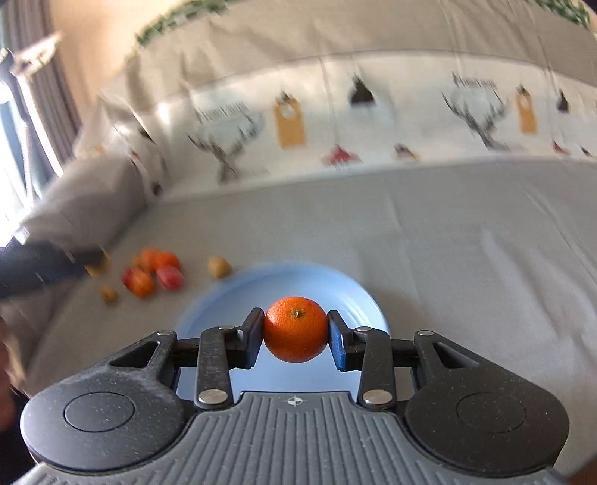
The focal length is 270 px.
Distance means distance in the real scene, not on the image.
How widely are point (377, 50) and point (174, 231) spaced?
1.868ft

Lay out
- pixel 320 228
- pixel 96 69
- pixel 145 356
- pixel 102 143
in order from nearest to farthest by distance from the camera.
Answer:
pixel 145 356
pixel 320 228
pixel 102 143
pixel 96 69

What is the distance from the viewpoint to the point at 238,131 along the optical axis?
0.607 m

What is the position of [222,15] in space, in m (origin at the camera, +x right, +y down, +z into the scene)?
(-0.172, -0.565, 0.480)

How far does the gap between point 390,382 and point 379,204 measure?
382mm

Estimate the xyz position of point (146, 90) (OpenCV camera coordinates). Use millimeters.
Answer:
(-380, -412, 563)

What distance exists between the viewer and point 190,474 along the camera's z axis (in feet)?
0.111

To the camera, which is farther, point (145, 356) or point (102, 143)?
point (102, 143)

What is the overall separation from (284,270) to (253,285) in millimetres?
39

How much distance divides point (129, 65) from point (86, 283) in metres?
0.585

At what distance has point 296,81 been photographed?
1.766 feet

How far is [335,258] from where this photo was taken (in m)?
0.347

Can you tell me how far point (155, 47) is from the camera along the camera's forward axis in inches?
20.59

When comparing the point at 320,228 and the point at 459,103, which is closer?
the point at 320,228

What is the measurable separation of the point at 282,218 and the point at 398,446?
0.412 m

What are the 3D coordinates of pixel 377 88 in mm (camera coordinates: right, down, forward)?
(180, -352, 521)

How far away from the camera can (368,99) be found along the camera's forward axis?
0.534m

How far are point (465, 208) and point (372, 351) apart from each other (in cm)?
37.9

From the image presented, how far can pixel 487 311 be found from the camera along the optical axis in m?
0.233

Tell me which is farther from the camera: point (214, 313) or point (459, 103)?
point (459, 103)

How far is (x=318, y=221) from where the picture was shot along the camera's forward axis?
0.416 metres

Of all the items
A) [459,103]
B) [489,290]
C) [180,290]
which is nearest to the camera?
[489,290]

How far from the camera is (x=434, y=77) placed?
485mm
